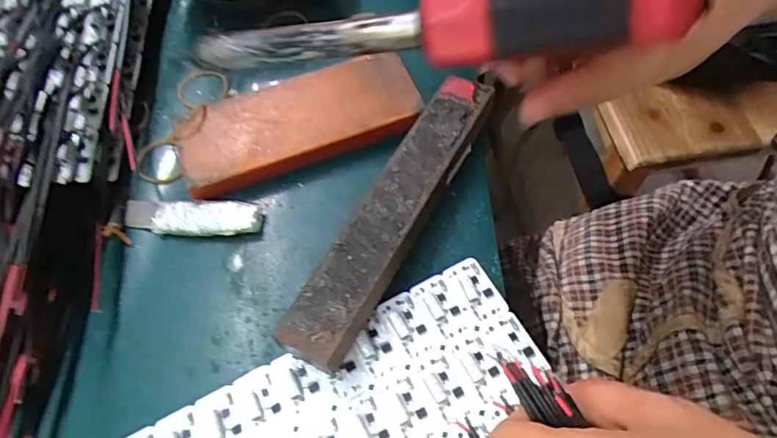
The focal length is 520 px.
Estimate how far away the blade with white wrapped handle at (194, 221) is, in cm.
30.1
